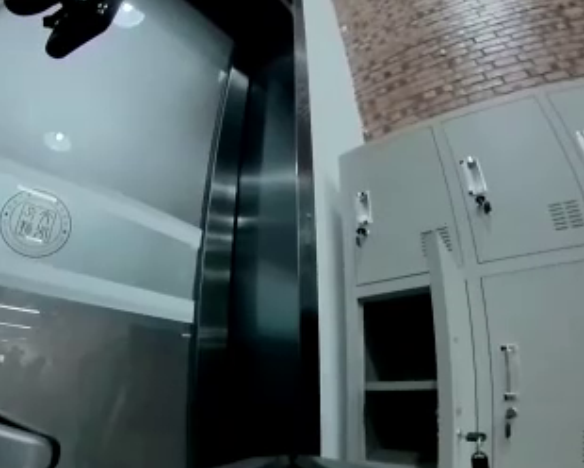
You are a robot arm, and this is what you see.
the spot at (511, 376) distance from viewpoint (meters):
0.407
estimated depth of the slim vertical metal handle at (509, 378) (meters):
0.407
